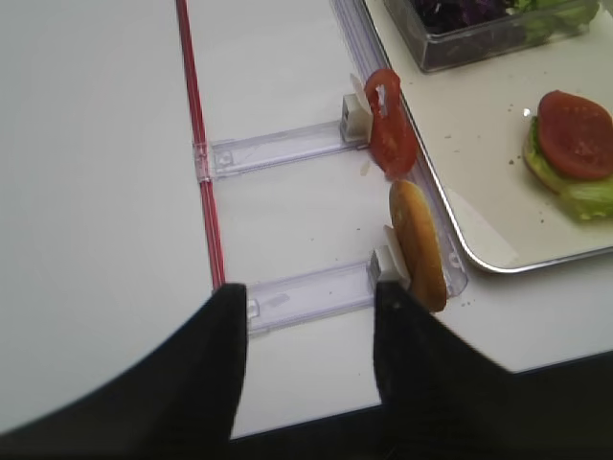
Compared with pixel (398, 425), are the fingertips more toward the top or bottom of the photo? top
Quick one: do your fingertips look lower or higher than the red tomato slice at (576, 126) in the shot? lower
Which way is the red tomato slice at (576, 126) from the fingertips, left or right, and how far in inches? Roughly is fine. 8 inches right
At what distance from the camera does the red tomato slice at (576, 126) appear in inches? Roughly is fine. ~15 inches
